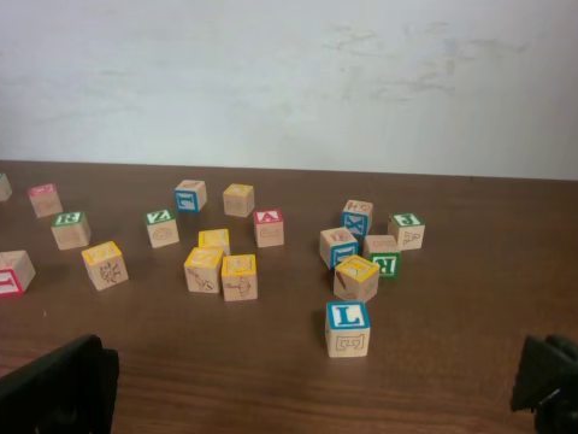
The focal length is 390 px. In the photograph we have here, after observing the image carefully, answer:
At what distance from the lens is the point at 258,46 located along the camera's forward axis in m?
0.549

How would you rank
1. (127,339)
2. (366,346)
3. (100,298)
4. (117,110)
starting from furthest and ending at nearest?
1. (117,110)
2. (100,298)
3. (127,339)
4. (366,346)

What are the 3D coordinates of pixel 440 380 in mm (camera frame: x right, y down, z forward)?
(112, 121, 286)

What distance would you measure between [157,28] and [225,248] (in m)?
0.361

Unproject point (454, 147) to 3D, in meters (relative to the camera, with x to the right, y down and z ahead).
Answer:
(0.252, -0.105, 0.586)

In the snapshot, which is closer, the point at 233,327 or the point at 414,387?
the point at 414,387

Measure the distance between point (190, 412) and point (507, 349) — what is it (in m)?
0.249

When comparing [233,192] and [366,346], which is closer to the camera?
[366,346]

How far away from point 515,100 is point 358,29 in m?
0.244

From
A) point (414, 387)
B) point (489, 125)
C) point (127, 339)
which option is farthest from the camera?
point (489, 125)

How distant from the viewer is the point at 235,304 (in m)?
0.362

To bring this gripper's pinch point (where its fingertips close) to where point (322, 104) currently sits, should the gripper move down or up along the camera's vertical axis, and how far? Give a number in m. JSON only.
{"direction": "up", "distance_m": 0.202}

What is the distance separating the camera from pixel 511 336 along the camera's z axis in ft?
1.050

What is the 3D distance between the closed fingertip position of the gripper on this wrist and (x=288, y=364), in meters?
0.222

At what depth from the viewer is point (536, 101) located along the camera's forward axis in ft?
1.756

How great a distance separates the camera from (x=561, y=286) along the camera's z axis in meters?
0.375

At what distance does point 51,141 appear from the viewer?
0.666m

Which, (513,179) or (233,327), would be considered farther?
(513,179)

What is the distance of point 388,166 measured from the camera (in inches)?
24.24

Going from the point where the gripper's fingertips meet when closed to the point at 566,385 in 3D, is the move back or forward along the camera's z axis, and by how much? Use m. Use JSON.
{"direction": "back", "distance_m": 0.024}

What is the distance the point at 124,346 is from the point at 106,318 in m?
0.041

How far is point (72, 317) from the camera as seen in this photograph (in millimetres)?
350

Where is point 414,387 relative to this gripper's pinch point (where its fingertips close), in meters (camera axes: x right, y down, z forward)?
(0.090, 0.089, 0.186)

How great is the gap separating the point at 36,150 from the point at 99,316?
46.8 cm

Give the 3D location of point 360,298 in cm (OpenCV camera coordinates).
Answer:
(6.5, 7.3, 35.1)

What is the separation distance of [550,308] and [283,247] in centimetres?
26.7

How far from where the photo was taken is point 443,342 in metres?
0.316
